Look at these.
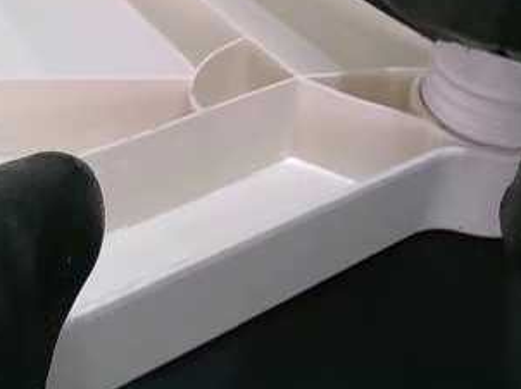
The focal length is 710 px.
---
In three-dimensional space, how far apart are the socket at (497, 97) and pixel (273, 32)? 11.6 centimetres
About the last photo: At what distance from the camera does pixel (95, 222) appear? 9.9 centimetres
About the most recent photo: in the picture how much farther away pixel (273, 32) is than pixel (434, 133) 7.7 centimetres
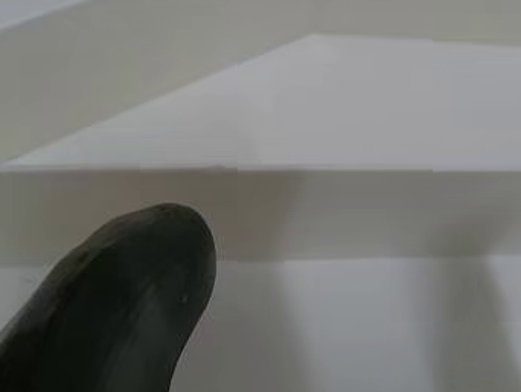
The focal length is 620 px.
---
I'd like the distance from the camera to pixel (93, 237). 8.4 centimetres
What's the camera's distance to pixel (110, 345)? 7.0 centimetres
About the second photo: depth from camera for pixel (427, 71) 17.3 centimetres
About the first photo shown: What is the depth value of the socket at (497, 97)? 19.1 centimetres
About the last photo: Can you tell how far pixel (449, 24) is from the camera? 17.7 centimetres
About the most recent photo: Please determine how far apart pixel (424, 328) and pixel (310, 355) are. 2.5 centimetres
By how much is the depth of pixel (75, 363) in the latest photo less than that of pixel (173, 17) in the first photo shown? 21.1 centimetres
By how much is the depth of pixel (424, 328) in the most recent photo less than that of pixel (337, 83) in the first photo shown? 10.3 centimetres
